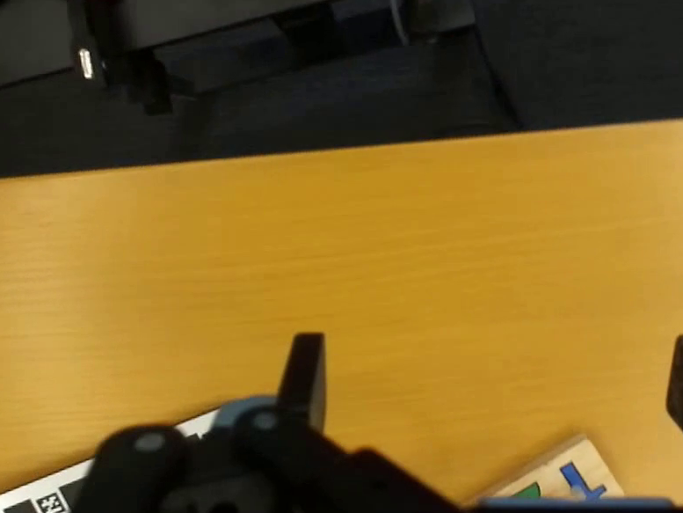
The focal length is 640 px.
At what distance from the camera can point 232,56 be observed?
1.330 meters

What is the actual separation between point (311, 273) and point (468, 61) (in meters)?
1.071

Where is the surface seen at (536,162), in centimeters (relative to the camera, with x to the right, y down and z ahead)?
(12.1, -5.8, 39.3)

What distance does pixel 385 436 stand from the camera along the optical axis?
17.18 inches

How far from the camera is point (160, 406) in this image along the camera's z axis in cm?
44.2

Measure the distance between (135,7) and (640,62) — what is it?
116.7 centimetres

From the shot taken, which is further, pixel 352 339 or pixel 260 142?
pixel 260 142

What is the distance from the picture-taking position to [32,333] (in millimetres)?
438

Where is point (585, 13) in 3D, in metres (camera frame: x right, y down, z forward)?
(0.508, -0.504, 1.322)

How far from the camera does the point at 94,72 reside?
0.468 meters

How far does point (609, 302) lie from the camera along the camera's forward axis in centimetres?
40.7

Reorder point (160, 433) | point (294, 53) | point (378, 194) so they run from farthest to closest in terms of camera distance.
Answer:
point (294, 53)
point (378, 194)
point (160, 433)

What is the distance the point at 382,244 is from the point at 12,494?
29.7cm

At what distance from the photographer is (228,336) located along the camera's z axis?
429mm

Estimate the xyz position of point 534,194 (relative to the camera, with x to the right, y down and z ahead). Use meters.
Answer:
(0.121, -0.038, 0.397)

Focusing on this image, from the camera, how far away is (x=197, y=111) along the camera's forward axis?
4.647ft

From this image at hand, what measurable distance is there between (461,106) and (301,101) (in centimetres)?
34.3

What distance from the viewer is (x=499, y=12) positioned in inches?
52.60

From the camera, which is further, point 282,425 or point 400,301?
point 400,301

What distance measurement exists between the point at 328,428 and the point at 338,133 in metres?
1.040

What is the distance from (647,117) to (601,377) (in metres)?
1.109

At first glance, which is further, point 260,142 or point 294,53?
point 260,142

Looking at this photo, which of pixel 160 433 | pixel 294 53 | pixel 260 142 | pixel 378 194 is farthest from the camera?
pixel 260 142
